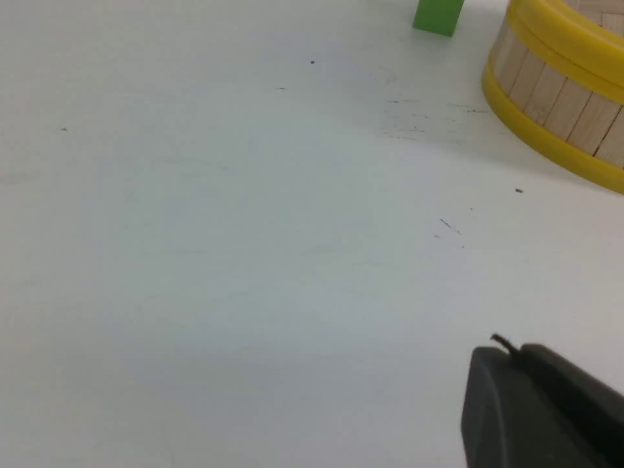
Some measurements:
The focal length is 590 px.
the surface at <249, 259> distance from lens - 0.290m.
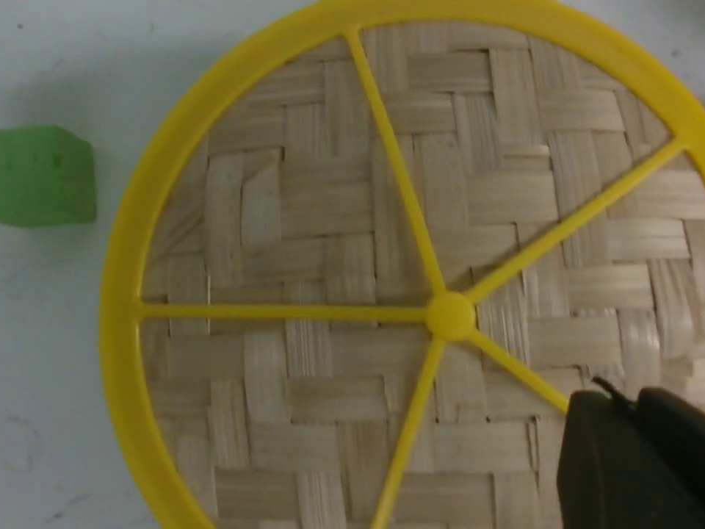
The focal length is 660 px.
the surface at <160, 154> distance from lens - 0.228m.
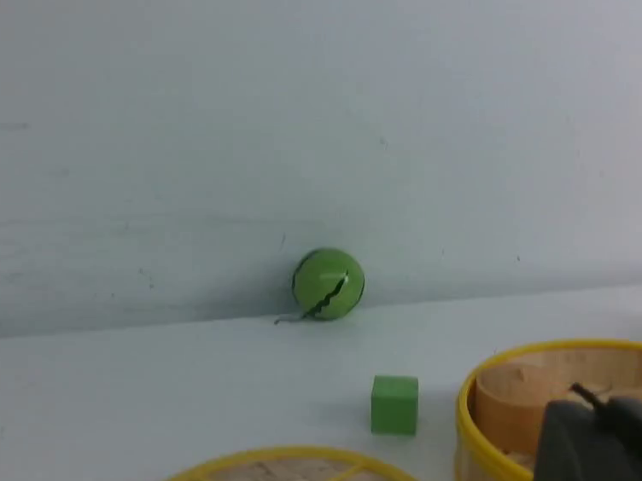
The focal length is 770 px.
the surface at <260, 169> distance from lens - 0.836m.
